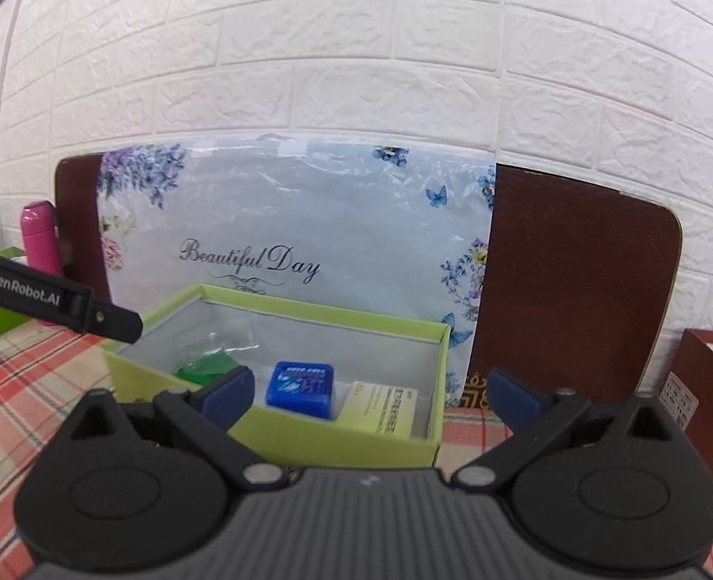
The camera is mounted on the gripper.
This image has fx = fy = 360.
> Find the distance between the pale yellow carton @ 383,409 and the camera. (Unit: cm) Digits only.
31.4
> ok so the blue packet @ 301,383 and the lime-green open box @ 319,441, which one is further away from the camera in this shot
blue packet
> The point at 473,402 further away than the point at 512,209? Write 1 for yes and 0 for no.
1
> What's the straight distance from the lime-green open box @ 319,441 over to the brown headboard @ 579,281? (Unit: cm) Digits only.
26.1
> What's the depth of the point at 660,277 in this frame? (Unit: cm) Digits only.
26.6
> Depth-wise, which is further back, the point at 162,146 or the point at 471,7?
point at 162,146
